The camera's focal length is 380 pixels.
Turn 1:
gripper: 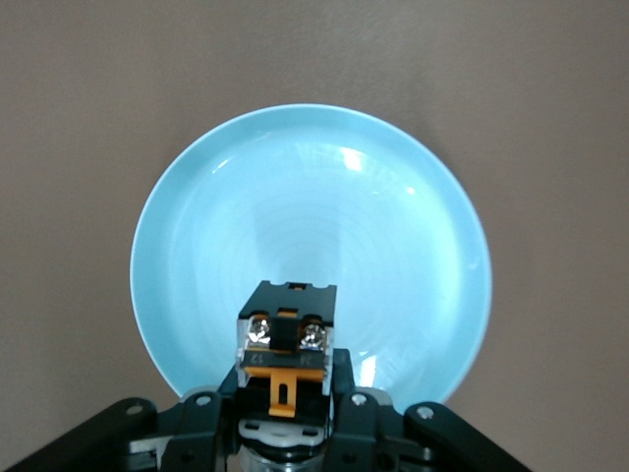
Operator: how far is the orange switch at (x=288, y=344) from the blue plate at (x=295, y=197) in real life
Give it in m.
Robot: 0.100 metres
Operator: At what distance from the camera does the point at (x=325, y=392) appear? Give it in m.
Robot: 0.122 metres
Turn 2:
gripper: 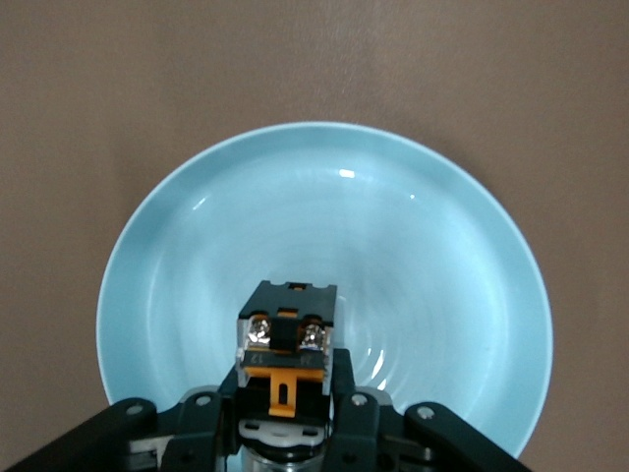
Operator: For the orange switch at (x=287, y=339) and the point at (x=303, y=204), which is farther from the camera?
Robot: The point at (x=303, y=204)
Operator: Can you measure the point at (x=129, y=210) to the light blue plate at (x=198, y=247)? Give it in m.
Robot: 0.037 metres
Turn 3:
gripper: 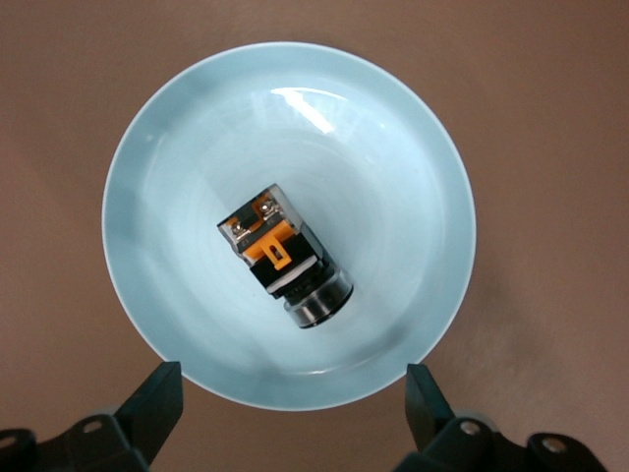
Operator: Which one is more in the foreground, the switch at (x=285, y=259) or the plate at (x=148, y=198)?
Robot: The switch
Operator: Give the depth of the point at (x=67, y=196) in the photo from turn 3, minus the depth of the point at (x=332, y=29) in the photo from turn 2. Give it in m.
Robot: 0.057 metres
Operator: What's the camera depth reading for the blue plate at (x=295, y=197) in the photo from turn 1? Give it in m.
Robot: 0.204 metres
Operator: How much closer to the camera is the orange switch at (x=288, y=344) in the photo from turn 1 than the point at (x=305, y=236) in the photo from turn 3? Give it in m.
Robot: 0.053 metres
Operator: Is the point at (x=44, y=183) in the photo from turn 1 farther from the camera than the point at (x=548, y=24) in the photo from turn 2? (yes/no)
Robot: Yes
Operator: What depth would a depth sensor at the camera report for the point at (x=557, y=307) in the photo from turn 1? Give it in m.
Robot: 0.207 metres
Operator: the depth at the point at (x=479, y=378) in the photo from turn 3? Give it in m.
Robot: 0.218 metres
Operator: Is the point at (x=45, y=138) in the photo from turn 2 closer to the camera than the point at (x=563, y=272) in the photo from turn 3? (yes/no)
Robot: Yes
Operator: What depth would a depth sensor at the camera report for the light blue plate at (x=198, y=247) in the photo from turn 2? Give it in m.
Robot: 0.166 metres
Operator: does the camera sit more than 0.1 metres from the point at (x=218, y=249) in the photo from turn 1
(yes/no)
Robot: Yes
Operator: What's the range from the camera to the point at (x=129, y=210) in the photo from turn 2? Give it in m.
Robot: 0.170 metres
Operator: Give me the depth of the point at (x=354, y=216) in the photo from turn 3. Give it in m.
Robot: 0.200 metres
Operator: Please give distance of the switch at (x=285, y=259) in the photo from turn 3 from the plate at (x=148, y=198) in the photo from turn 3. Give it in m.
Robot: 0.084 metres
